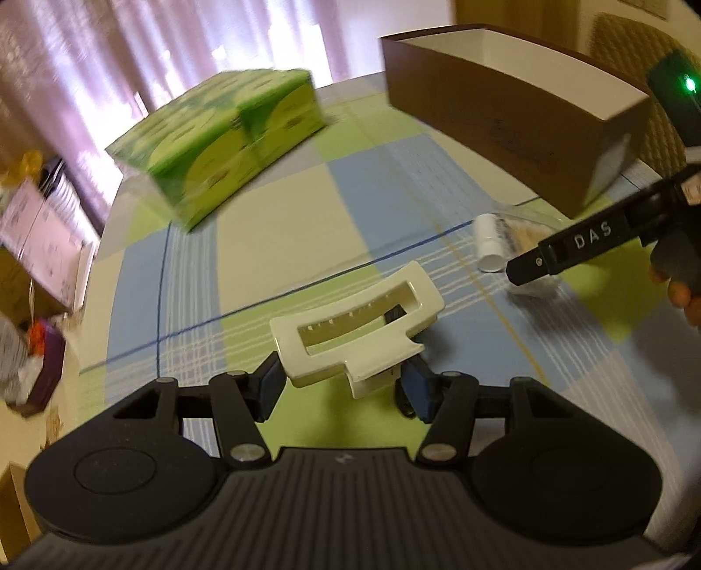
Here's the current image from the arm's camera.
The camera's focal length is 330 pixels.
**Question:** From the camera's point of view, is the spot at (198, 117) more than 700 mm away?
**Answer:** no

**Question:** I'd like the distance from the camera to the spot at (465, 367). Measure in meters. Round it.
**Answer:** 0.21 m

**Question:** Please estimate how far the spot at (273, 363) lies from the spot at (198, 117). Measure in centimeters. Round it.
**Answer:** 35 cm

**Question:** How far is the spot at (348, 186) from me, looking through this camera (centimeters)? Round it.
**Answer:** 35 cm

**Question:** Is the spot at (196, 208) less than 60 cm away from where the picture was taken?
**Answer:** yes

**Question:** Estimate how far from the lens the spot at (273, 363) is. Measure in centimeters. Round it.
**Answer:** 12 cm

